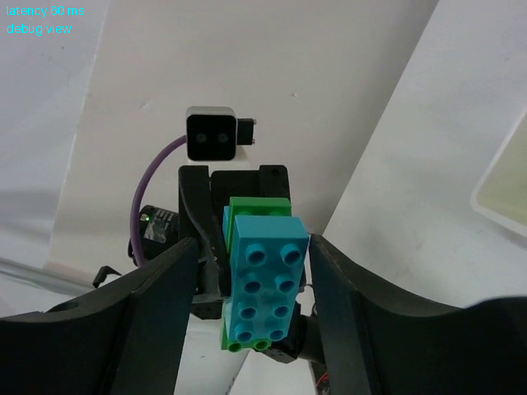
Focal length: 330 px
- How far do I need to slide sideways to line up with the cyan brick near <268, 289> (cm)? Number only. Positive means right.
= 0.6
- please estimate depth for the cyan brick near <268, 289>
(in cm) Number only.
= 15.2
